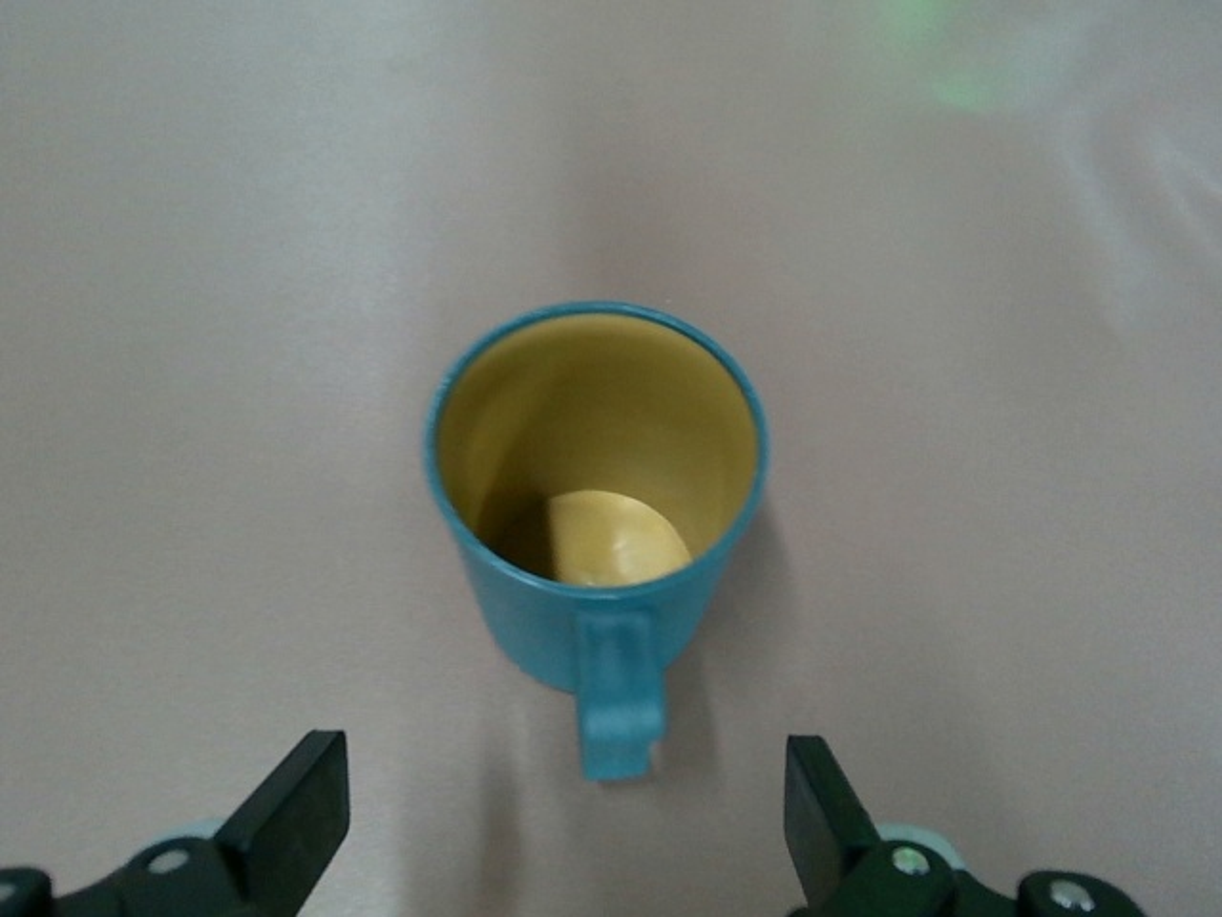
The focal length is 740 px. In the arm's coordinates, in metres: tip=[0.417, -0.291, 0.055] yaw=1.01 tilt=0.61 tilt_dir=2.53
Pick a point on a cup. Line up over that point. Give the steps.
Cup: pixel (596, 499)
Spot straight below the gripper: (570, 746)
Offset right in the image: about 0.005 m
Offset up in the image: about 0.093 m
Image right, in the arm's axes = (cos(yaw), sin(yaw)) = (cos(1.01), sin(1.01)) = (0.532, 0.847)
Image up, in the arm's axes = (-sin(yaw), cos(yaw)) = (-0.847, 0.532)
Move = offset right * image right + offset up * image up = 0.005 * (0.532, 0.847) + 0.093 * (-0.847, 0.532) = (-0.076, 0.054) m
New position = tip + move = (0.417, -0.291) + (-0.076, 0.054) = (0.341, -0.237) m
Length of the move = sqrt((-0.076)^2 + 0.054^2) = 0.093 m
Lined up before moving (within 0.02 m)? 0.093 >= 0.02, so no
